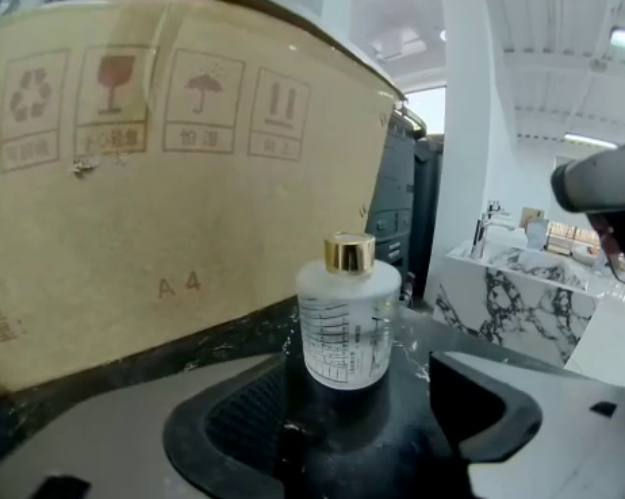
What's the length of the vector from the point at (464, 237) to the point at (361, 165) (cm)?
99.6 centimeters
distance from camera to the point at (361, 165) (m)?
0.234 meters
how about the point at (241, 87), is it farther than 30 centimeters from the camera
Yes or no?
no
